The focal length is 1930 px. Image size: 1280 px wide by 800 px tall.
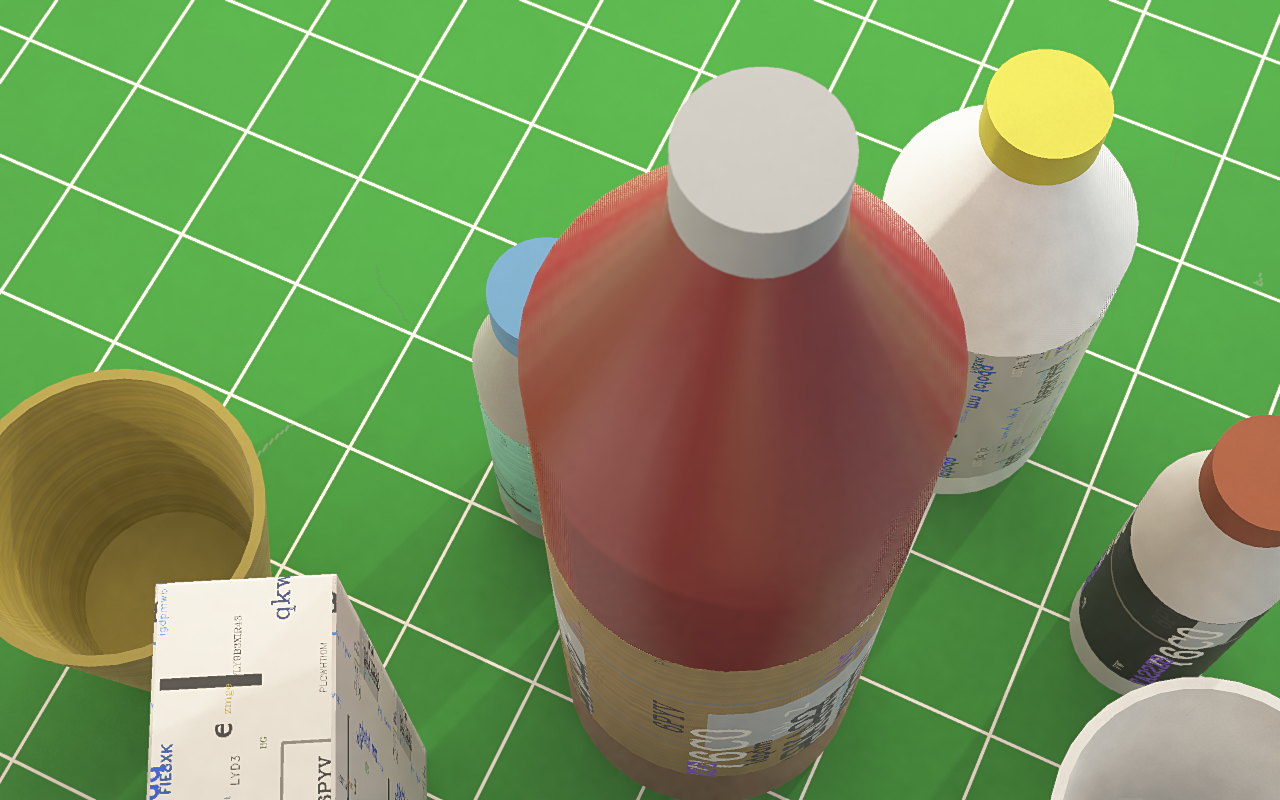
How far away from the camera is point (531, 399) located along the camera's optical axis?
14.53 inches

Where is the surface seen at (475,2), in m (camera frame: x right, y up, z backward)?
(-0.058, 0.141, -0.683)

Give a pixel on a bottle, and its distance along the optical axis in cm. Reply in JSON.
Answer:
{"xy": [734, 436], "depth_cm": 33.9}

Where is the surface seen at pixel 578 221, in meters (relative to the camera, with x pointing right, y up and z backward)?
(-0.012, 0.035, -0.382)

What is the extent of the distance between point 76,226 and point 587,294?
0.351 metres

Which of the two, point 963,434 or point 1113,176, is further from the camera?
point 963,434

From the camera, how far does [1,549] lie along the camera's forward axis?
21.45 inches

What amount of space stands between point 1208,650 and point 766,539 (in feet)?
0.748

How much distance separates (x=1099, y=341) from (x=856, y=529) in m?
0.296

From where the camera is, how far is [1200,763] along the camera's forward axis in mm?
538

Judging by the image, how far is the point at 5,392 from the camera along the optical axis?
2.055 feet

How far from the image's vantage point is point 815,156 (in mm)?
303

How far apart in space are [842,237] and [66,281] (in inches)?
15.52

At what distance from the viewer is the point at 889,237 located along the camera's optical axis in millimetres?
348

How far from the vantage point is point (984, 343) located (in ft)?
1.656

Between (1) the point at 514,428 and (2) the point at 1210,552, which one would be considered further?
(1) the point at 514,428

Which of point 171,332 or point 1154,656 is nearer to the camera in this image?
point 1154,656

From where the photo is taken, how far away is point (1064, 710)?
0.584 m
